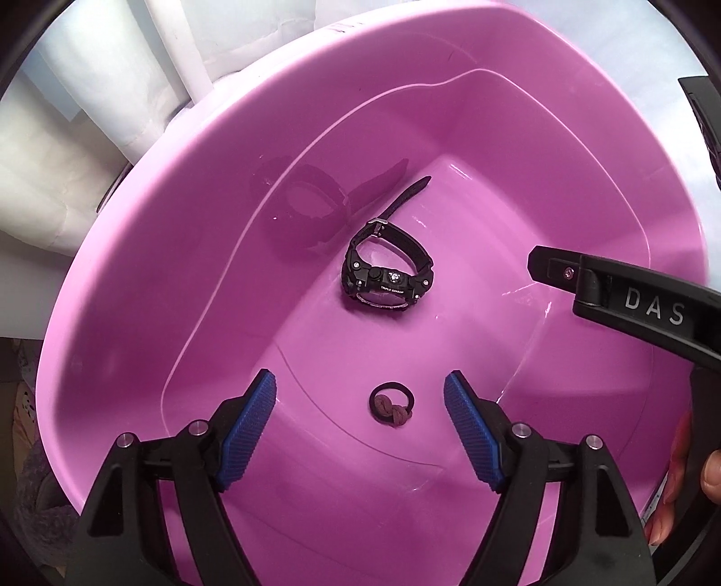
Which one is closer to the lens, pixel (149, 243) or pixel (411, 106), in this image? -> Pixel (149, 243)
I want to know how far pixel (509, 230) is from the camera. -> Roughly 25.3 cm
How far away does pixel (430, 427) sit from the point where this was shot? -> Roughly 22.4 cm
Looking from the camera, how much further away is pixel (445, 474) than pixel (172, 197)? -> Roughly 15.9 cm
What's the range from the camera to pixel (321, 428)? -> Roughly 21.7 cm
